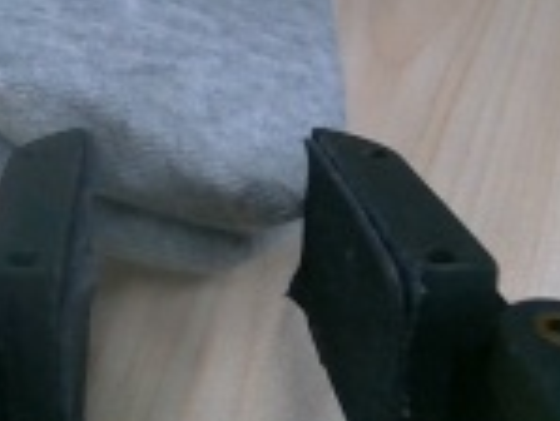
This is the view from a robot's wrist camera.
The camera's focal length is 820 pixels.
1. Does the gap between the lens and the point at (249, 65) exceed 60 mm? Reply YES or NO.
YES
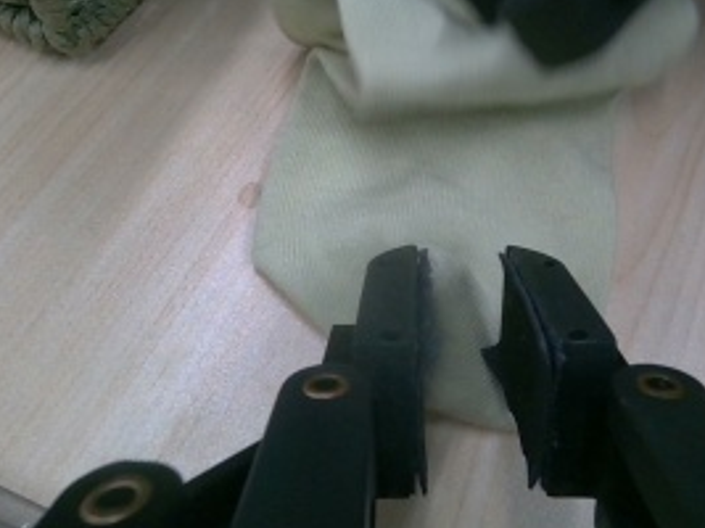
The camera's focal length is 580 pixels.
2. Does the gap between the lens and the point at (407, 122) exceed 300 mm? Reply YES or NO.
NO
